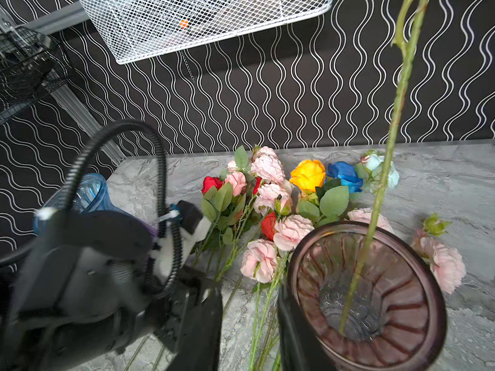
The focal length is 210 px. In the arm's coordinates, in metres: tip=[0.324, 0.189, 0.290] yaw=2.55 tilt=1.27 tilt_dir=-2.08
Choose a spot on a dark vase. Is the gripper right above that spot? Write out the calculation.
Dark vase: pixel (414, 298)
Where the gripper would land: (299, 367)
Offset right in the image ~ 0.098 m
Offset up in the image ~ 0.015 m
Image right, in the arm's axes = (cos(yaw), sin(yaw)) = (cos(2.55), sin(2.55)) = (-0.830, 0.558)
Image up, in the arm's axes = (-sin(yaw), cos(yaw)) = (-0.558, -0.830)
Move = offset right * image right + offset up * image up = 0.098 * (-0.830, 0.558) + 0.015 * (-0.558, -0.830) = (-0.090, 0.042) m
New position = tip + move = (0.324, 0.189) + (-0.090, 0.042) = (0.234, 0.231) m
Distance to move = sqrt((-0.090)**2 + 0.042**2) = 0.099 m
Lined up (within 0.02 m)? 0.099 >= 0.02, so no
